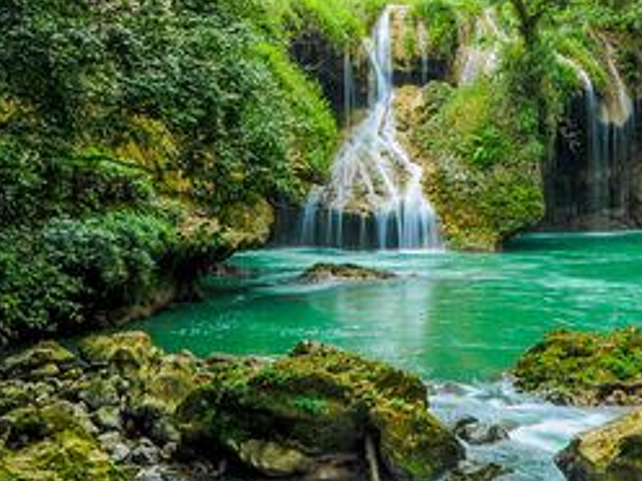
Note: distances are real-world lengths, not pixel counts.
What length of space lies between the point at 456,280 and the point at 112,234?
8.83 m

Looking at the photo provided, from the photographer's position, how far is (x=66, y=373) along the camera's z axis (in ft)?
33.1

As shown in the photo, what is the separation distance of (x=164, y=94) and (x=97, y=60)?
0.44 meters

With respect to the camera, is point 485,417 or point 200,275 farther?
point 200,275

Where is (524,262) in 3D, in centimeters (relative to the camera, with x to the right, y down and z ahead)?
(409, 44, 2067)

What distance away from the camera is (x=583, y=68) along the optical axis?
997 inches

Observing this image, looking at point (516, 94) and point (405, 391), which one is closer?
point (405, 391)

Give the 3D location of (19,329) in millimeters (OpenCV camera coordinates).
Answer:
(-3358, 1030, 12348)

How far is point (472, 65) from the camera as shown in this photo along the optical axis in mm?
25874

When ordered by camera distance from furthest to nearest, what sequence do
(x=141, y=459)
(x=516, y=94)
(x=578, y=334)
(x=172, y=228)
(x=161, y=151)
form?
(x=516, y=94), (x=172, y=228), (x=578, y=334), (x=141, y=459), (x=161, y=151)

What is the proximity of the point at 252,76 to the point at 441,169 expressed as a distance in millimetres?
17097

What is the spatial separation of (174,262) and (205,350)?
304cm

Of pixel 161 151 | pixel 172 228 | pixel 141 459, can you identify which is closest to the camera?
pixel 161 151

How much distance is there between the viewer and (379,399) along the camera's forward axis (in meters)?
7.79

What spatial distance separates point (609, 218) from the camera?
2606 centimetres

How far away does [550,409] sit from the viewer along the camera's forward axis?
362 inches

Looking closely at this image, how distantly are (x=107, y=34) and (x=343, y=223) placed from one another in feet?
55.7

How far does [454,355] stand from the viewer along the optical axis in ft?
38.7

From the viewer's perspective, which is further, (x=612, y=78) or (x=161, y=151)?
(x=612, y=78)

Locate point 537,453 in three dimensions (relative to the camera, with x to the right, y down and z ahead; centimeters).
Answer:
(169, 168, 798)

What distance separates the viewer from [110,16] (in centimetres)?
579

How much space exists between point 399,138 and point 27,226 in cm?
1880

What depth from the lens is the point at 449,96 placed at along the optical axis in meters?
24.9
